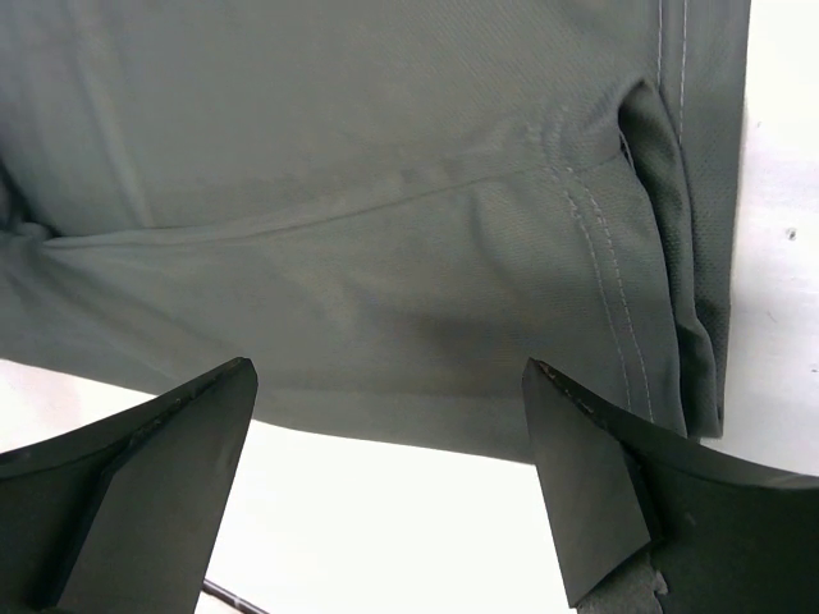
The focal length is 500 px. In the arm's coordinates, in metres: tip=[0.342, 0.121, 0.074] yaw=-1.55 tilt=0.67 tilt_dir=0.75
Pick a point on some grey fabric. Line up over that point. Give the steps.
Grey fabric: at (388, 201)
Going straight down, the gripper lands at: (465, 304)
Gap right in the picture ≈ -0.034 m
Gap up in the picture ≈ 0.038 m
Picture right, in the arm's axes = (cos(yaw), sin(yaw)) = (cos(-1.55), sin(-1.55)) = (0.021, -1.000)
Picture up, in the arm's axes = (-sin(yaw), cos(yaw)) = (1.000, 0.021)
Move = gap right × picture right + gap up × picture up = -0.034 × (0.021, -1.000) + 0.038 × (1.000, 0.021) = (0.037, 0.035) m
New position = tip + move = (0.342, 0.121) + (0.037, 0.035) = (0.379, 0.156) m
Distance to move = √(0.037² + 0.035²) = 0.051 m
Lined up to begin with (within 0.02 m)? 0.051 ≥ 0.02, so no
